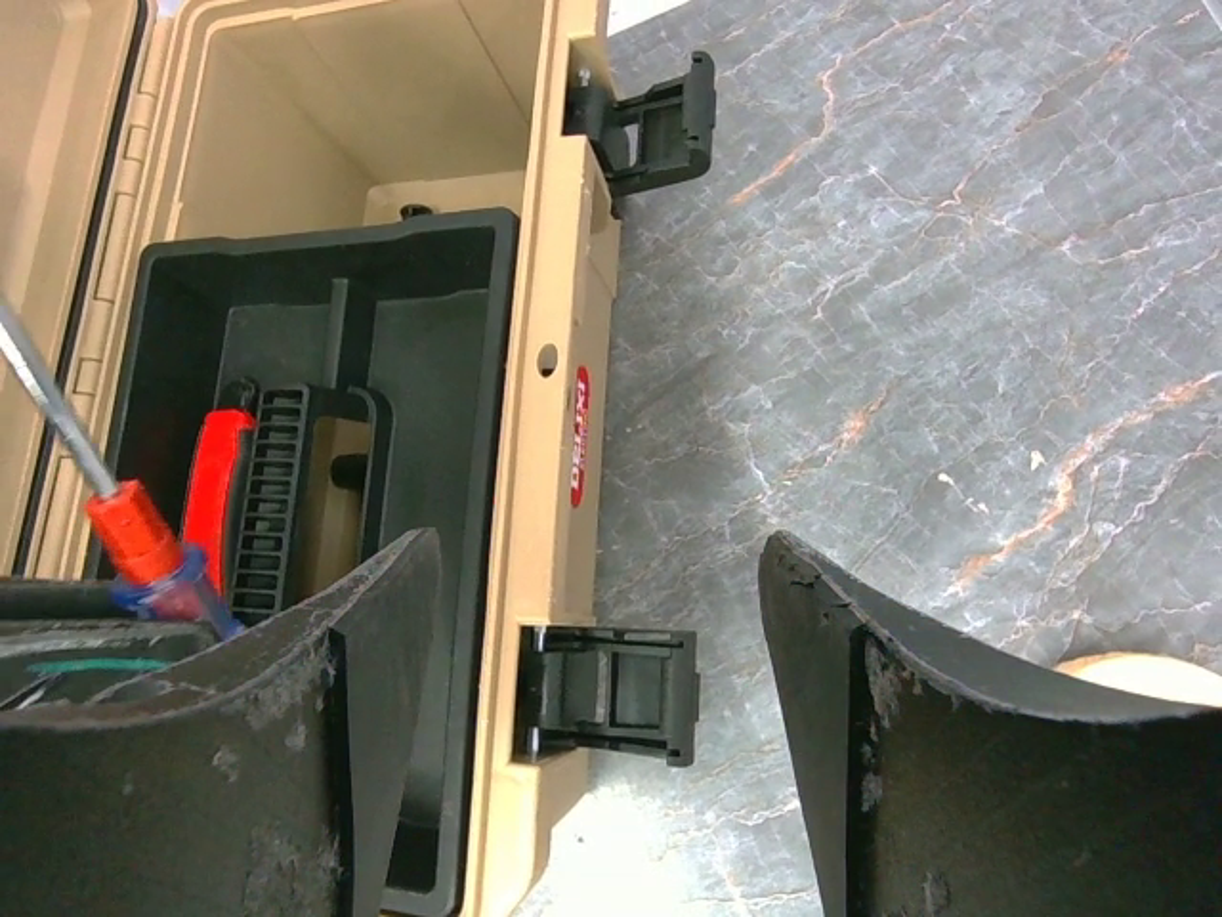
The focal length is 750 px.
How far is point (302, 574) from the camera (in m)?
0.319
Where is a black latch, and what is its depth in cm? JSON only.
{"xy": [611, 694], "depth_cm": 31.0}
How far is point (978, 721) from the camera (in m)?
0.064
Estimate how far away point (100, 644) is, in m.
0.181
